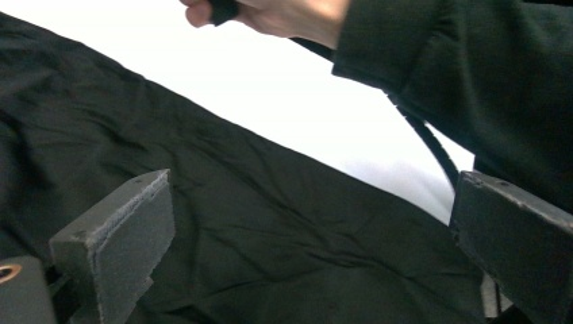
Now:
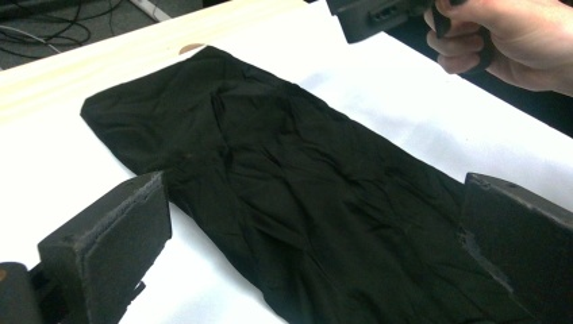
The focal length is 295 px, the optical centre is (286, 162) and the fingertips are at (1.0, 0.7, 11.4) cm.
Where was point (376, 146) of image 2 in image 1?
[174, 107]
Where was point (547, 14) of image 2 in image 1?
out of view
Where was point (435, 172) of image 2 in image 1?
[241, 130]
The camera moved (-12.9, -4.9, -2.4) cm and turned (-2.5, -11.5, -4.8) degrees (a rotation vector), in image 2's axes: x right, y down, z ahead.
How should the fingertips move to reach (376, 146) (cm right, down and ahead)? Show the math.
Match in image 1: (174, 107)
Lens distortion: small
With the camera's turn undone = (174, 107) rotated by (2.5, 11.5, 4.8) degrees = (242, 90)
Shift in x = 242 - 376 = -134 px
Pixels from centre = 242 - 286 = -44 px
Depth = (focal length * move right - pixels from centre * move ahead) / shift = (295 * (-12.9) - (-44) * (-2.4)) / (-134) = (-3805.5 - 105.6) / (-134) = -3911.1 / (-134) = 29.2 cm
Right of the camera = (x - centre x) * depth / focal length = (376 - 286) * 29.2 / 295 = 8.9 cm
Down from the camera = (y - centre y) * depth / focal length = (146 - 162) * 29.2 / 295 = -1.6 cm
From the fingertips = (right, down, depth) - fingertips = (8.9, -1.6, 29.2) - (1.0, 0.7, 11.4) = (7.9, -2.3, 17.8) cm
Is that point where the fingertips would close? no
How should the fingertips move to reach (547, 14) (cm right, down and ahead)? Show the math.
Match in image 1: out of view, so can't triangulate
Estimated depth ≈ 19.3 cm
Right of the camera ≈ 17.3 cm
Down from the camera ≈ -9.8 cm
From the fingertips = (right, down, depth) - fingertips = (17.3, -9.8, 19.3) - (1.0, 0.7, 11.4) = (16.3, -10.5, 7.9) cm
Is that point where the fingertips would close? no
